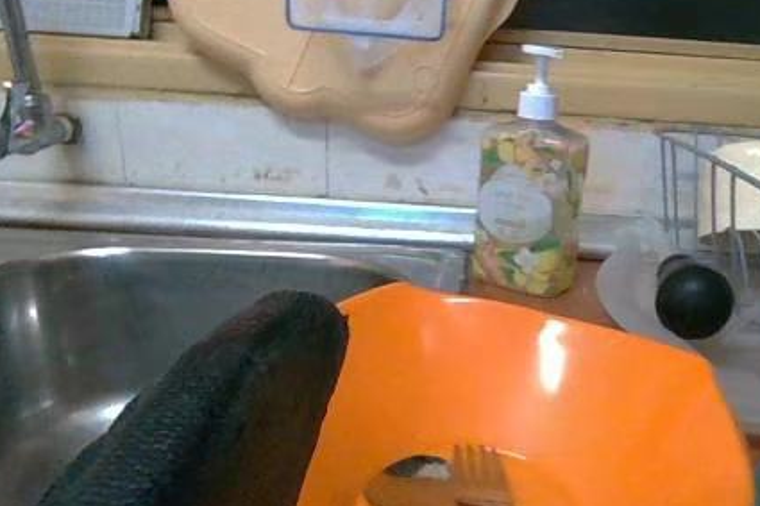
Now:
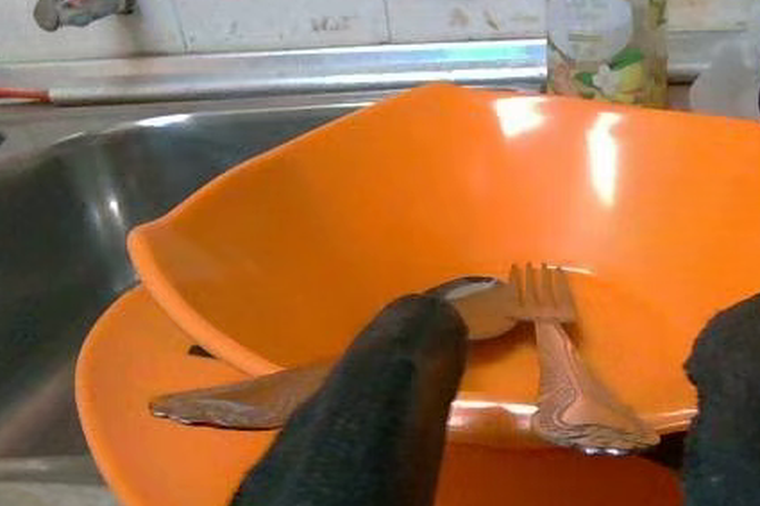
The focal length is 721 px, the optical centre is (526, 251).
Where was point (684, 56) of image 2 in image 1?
[592, 235]
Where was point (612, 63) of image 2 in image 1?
[532, 247]
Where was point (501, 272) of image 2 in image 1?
[445, 452]
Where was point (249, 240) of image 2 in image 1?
hidden
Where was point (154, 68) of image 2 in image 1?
[91, 197]
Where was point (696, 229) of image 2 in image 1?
[609, 429]
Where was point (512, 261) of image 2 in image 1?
[454, 442]
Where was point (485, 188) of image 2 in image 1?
[437, 378]
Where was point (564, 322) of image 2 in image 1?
out of view
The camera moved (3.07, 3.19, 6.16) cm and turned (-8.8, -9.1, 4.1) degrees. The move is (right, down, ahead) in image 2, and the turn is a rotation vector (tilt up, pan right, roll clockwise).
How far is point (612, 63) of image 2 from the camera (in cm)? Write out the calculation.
Same point in image 1: (532, 247)
Lens distortion: small
With the camera's turn undone = (532, 247) rotated by (8.8, 9.1, -4.1) degrees = (644, 130)
Disparity in y = 130 - 63 = 67 px
Pixels from centre = 130 - 251 = -121 px
Depth = (focal length * move down - pixels from centre * move ahead) / disparity = (721 * 3.19 - (-121) * 6.16) / 67 = (2299.99 - (-745.36)) / 67 = 3045.35 / 67 = 45.5 cm
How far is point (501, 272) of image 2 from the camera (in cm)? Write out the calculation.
Same point in image 1: (445, 452)
Lens distortion: small
With the camera's turn undone = (445, 452) rotated by (8.8, 9.1, -4.1) degrees = (571, 337)
Disparity in x = 571 - 501 = 70 px
Pixels from centre = 571 - 526 = 45 px
Depth = (focal length * move right - pixels from centre * move ahead) / disparity = (721 * 3.07 - 45 * 6.16) / 70 = (2213.47 - 277.2) / 70 = 1936.27 / 70 = 27.7 cm
